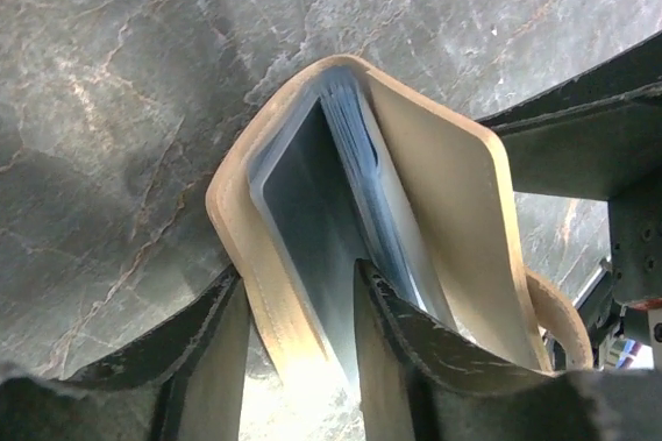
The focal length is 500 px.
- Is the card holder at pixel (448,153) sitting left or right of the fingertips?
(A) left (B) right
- B
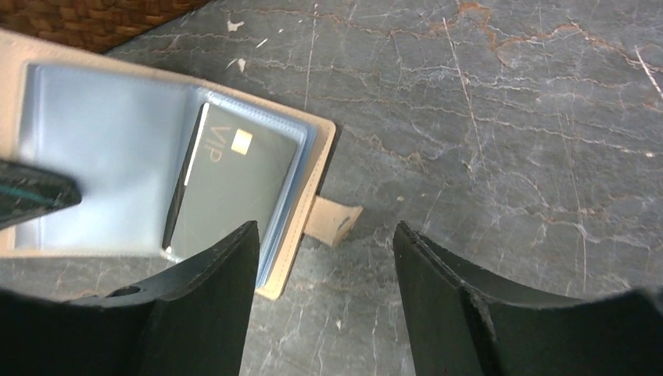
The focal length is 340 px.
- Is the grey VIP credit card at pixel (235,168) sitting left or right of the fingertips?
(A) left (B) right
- A
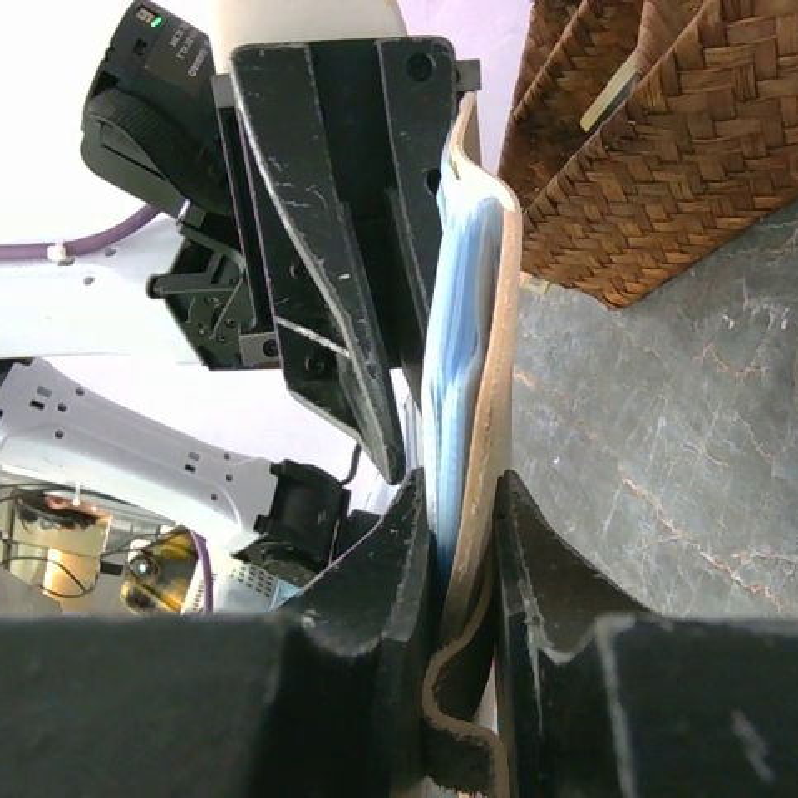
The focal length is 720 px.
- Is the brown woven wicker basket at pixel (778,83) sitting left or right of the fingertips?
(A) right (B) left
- A
